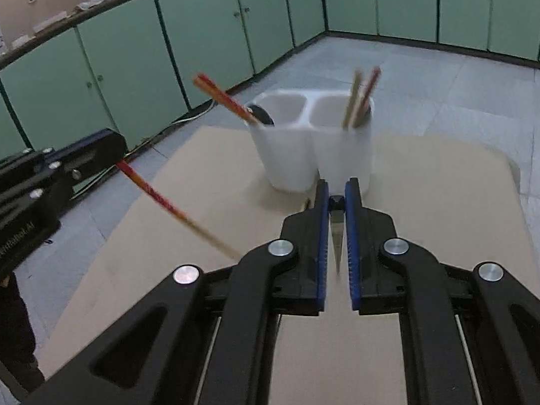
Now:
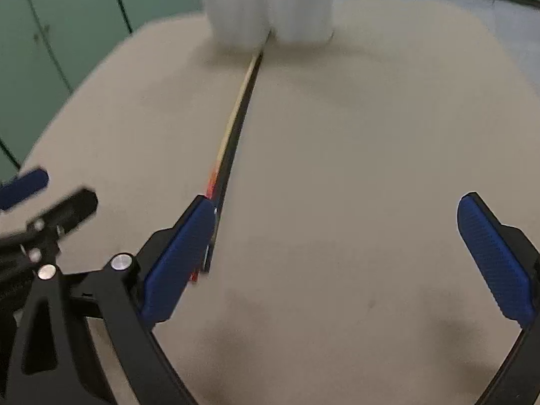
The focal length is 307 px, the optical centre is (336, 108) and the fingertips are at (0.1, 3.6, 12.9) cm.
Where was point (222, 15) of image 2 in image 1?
[276, 167]
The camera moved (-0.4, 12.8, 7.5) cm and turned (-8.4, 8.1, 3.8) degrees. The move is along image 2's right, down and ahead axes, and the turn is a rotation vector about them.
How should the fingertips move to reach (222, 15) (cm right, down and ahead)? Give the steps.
Same point in image 1: (276, 167)
Lens distortion: too large to triangulate
Depth: about 30.4 cm
Right of the camera: about -12.3 cm
Down from the camera: about -10.1 cm
Offset = (right, down, depth) - fingertips = (-12.3, -10.1, 30.4) - (0.1, 3.6, 12.9) = (-12.4, -13.7, 17.5) cm
If I closed now, would that point be between the fingertips? no
